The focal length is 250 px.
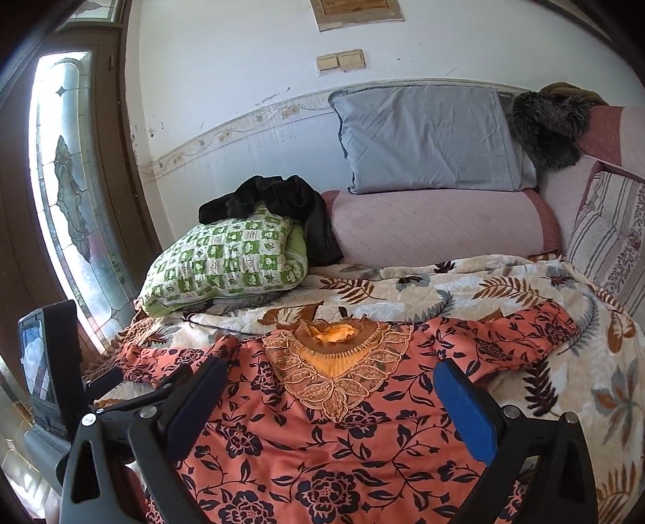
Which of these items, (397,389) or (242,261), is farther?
(242,261)

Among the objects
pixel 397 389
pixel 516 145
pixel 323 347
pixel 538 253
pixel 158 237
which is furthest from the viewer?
pixel 158 237

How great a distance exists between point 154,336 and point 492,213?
100.2cm

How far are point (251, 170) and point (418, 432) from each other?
1.005m

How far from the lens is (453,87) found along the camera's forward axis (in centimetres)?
58.0

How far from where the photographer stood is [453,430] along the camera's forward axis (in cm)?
22.5

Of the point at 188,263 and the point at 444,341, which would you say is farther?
the point at 188,263

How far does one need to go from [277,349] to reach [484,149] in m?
0.798

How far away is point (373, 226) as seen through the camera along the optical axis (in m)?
0.648

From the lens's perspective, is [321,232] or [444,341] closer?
[444,341]

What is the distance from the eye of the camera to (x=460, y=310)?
0.447 meters

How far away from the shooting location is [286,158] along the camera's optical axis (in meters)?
0.894

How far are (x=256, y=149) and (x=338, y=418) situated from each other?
95.0 cm

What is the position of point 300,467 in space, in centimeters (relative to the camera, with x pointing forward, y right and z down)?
(21.7, -2.8, 23.7)

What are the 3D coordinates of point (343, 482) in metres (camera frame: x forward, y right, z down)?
(0.194, 0.023, 0.243)

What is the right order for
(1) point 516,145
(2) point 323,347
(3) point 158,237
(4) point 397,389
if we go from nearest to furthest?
(4) point 397,389 < (2) point 323,347 < (1) point 516,145 < (3) point 158,237

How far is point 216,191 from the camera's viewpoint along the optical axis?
3.343ft

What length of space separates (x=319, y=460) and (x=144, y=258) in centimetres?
121.0

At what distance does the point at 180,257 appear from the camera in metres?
0.600

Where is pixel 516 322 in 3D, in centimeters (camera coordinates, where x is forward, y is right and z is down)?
(36.4, 37.7, 10.8)

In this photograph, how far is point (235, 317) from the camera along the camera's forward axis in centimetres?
54.1

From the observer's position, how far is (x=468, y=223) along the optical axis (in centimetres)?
58.0

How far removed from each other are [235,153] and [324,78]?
466 mm
